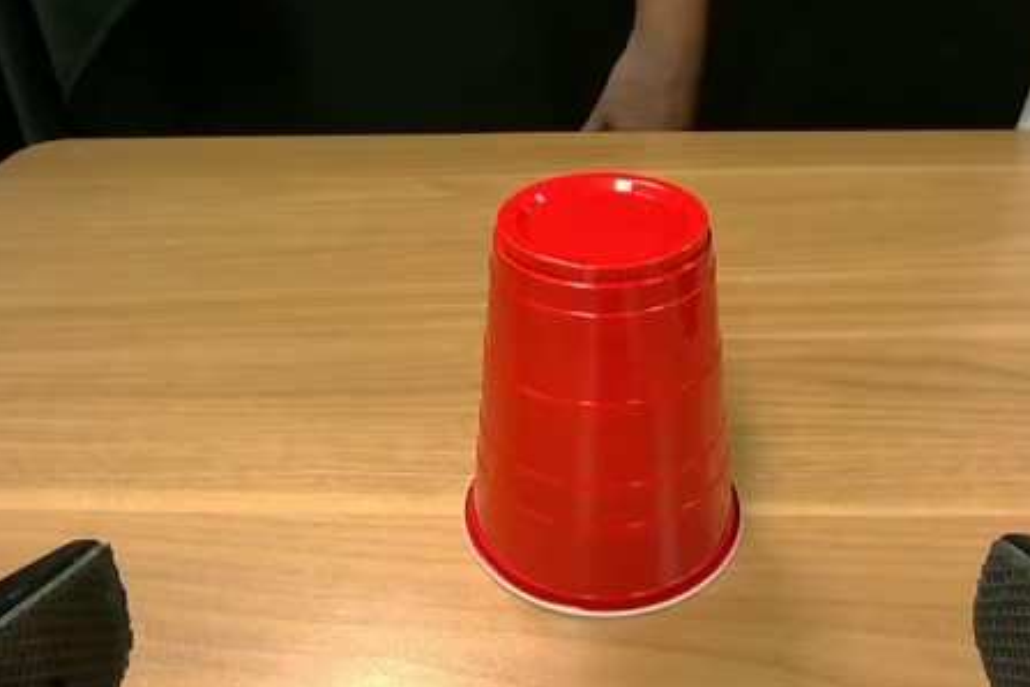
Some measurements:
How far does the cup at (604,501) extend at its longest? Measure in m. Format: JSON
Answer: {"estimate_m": 0.136}
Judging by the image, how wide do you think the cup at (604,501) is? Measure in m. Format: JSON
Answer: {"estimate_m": 0.072}
